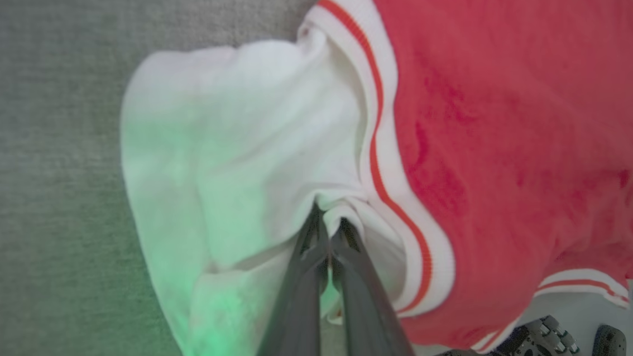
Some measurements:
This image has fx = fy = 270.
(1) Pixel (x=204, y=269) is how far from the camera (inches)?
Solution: ~3.3 inches
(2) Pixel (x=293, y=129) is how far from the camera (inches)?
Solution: ~3.3 inches
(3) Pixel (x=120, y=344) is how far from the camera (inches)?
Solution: ~3.6 inches
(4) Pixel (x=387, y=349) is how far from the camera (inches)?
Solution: ~2.1 inches
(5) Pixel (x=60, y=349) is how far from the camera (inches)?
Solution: ~3.4 inches
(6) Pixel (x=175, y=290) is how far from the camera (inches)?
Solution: ~3.3 inches
